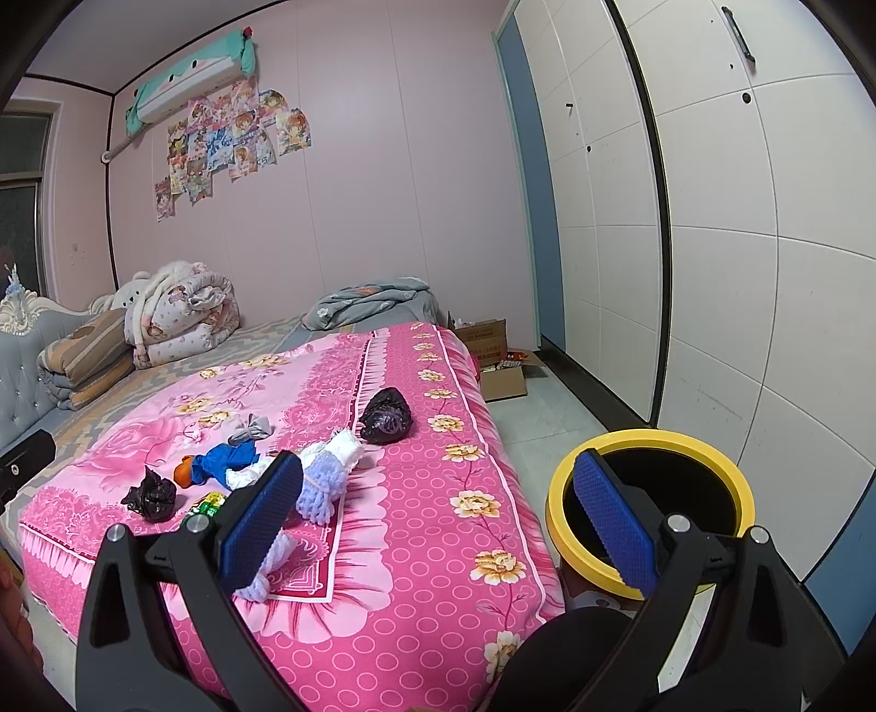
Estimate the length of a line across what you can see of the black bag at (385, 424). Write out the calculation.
Physical size ≈ 7.0 cm
Edge pixels: (372, 397), (395, 443)
Apparent size = √((395 - 372)² + (443 - 397)²) = 51 px
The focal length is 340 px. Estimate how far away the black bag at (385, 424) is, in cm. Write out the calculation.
Depth = focal length × physical size / apparent size = 340 × 7.0 / 51 = 46.7 cm
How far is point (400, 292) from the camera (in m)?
1.58
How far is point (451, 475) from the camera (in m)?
0.37
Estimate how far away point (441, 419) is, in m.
0.49
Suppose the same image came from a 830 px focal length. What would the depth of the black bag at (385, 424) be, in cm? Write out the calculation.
Depth = focal length × physical size / apparent size = 830 × 7.0 / 51 = 113.9 cm
